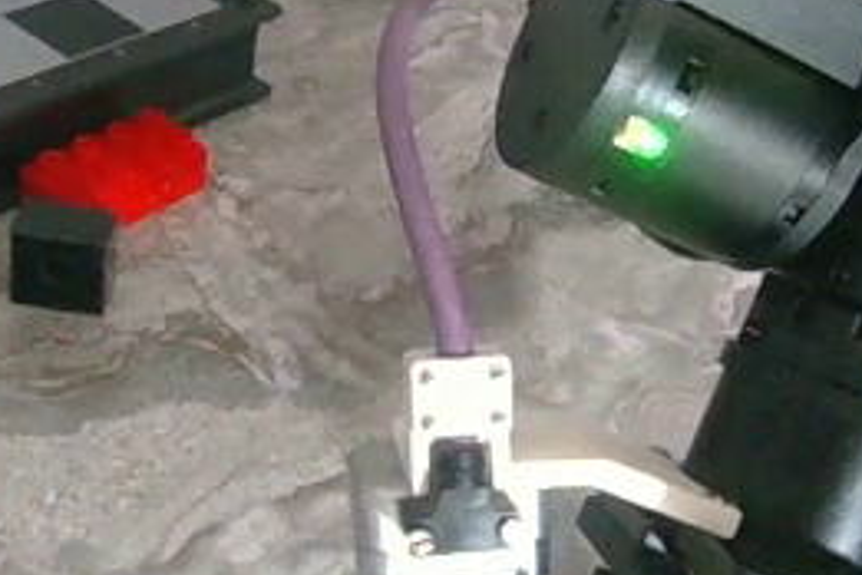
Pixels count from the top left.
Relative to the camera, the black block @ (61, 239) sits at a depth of 42.0 centimetres.
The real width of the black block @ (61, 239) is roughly 3.1 centimetres.
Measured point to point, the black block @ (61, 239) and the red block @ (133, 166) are 6.2 centimetres apart.
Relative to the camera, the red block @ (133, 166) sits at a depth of 47.5 centimetres.
